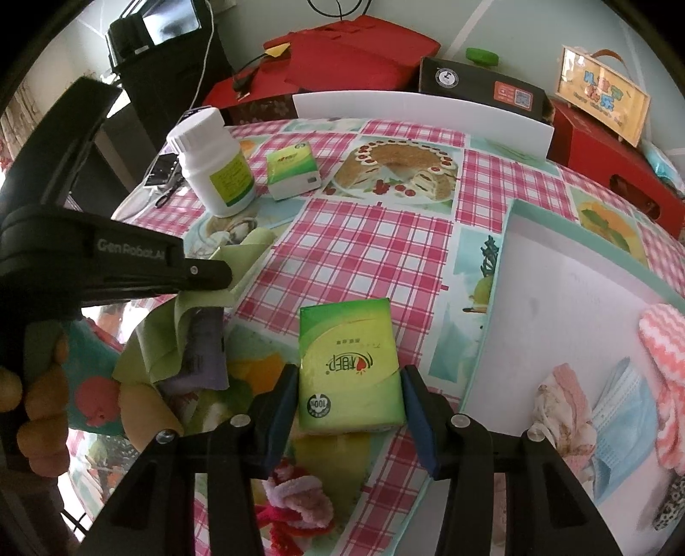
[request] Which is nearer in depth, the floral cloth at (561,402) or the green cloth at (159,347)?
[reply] The floral cloth
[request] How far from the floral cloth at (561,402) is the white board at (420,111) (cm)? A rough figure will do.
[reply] About 37 cm
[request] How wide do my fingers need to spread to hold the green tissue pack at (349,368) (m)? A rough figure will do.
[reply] About 0.04 m
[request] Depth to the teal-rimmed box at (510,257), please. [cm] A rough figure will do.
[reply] About 16 cm
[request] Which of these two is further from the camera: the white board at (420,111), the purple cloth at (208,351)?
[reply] The white board
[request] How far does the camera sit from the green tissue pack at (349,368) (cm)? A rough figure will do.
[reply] About 11 cm
